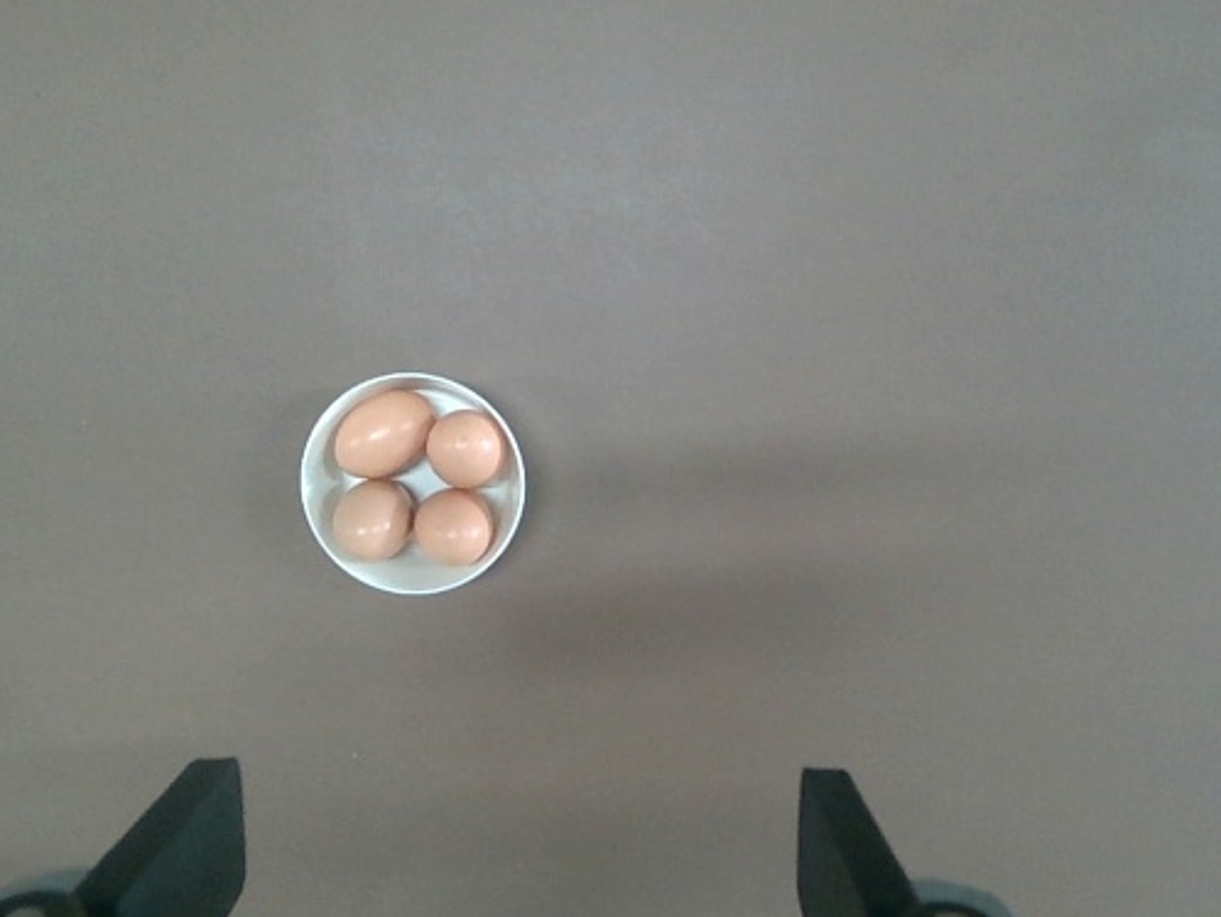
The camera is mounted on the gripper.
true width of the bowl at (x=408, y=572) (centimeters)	12
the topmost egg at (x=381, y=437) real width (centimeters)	5
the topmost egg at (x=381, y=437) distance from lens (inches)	20
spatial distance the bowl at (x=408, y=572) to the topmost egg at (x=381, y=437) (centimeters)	8
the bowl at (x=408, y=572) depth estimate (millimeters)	521
